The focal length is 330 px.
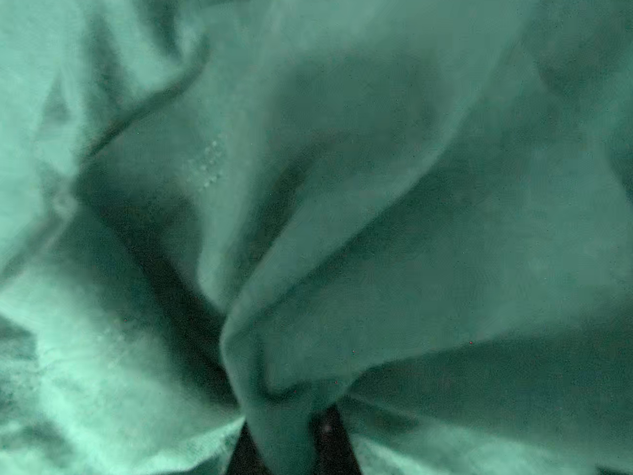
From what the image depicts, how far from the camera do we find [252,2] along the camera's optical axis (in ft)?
0.238

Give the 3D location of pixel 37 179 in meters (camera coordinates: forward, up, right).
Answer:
(0.087, 0.015, -0.078)

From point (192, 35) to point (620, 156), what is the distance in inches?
3.95

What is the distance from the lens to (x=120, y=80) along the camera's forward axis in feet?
0.252

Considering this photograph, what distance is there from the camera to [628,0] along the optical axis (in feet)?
0.226

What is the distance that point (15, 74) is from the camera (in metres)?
0.080

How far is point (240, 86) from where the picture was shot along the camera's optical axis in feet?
0.254

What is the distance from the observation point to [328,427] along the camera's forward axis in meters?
0.078

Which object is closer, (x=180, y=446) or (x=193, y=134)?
(x=193, y=134)

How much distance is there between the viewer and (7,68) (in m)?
0.080

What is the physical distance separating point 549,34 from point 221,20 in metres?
0.074

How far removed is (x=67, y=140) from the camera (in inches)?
3.23

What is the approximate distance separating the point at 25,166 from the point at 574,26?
0.458ft

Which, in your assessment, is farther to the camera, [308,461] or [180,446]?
[180,446]

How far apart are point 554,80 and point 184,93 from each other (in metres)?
0.086

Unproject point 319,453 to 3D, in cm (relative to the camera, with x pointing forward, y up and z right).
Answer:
(7.6, -4.4, 0.0)

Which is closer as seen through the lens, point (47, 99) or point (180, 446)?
point (47, 99)

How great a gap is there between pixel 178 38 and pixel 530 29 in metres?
0.081

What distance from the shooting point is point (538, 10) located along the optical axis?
0.072 m

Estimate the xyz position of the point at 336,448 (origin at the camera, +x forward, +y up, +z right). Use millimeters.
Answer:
(73, -41, 4)
